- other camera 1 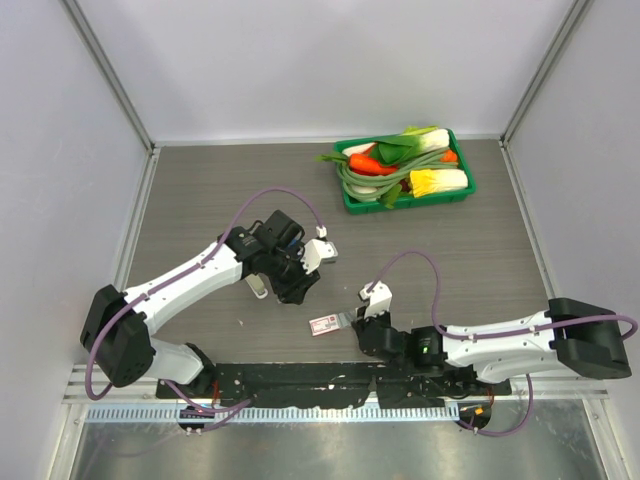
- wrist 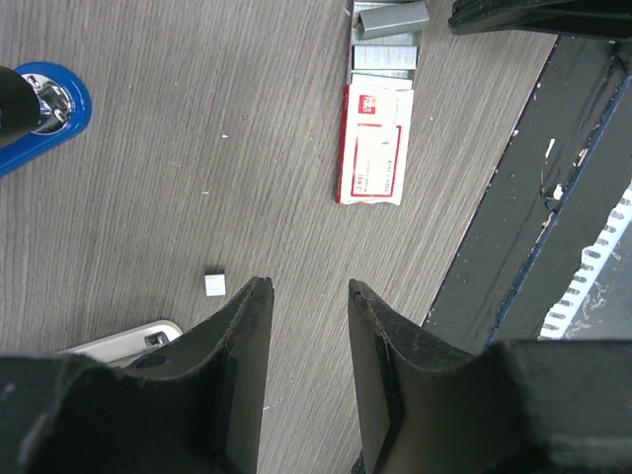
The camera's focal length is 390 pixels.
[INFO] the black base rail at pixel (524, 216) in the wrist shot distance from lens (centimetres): 27.3
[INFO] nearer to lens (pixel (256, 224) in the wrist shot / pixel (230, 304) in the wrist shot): pixel (230, 304) in the wrist shot
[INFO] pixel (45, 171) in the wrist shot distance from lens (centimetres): 20.7
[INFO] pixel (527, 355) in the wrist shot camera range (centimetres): 3.4
